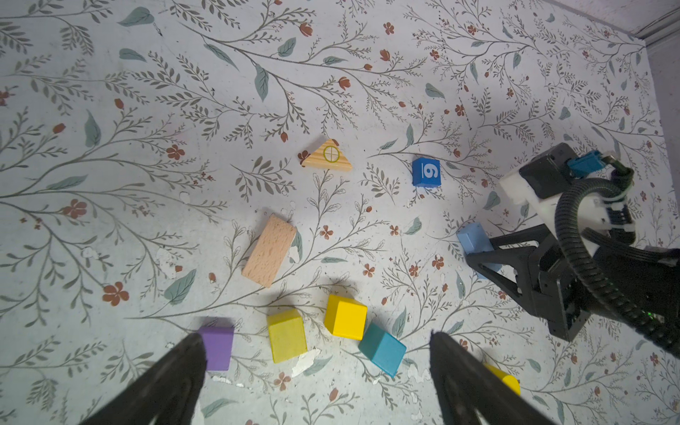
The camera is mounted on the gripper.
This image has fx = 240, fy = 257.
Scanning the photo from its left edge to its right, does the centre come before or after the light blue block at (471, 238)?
before

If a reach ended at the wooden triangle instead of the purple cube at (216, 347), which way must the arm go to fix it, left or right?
left

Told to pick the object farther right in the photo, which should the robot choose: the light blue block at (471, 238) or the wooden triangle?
the light blue block

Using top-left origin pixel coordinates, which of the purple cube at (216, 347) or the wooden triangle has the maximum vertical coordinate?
the purple cube

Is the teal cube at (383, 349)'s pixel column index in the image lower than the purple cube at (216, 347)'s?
no

